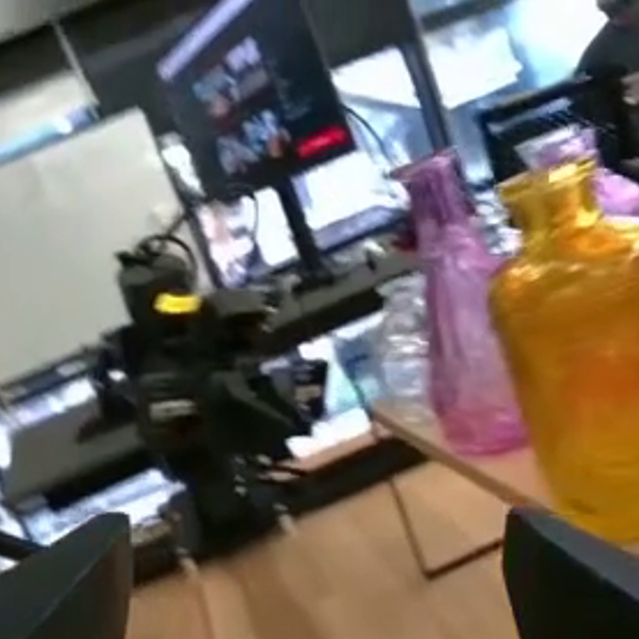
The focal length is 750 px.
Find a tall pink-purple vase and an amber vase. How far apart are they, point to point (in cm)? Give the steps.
Tall pink-purple vase: at (474, 400), depth ≈ 37.0 cm
Amber vase: at (591, 296), depth ≈ 23.8 cm
Offset across the image ≈ 3.0 cm
Depth offset = 37.0 - 23.8 = 13.2 cm
Distance = √(offset across the image² + depth offset²) = √(3.0² + 13.2²) = 13.5 cm
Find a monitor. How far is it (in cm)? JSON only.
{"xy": [243, 70], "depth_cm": 130.6}
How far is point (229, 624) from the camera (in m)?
0.62
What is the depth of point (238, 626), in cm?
61.6
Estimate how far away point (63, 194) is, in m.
3.26
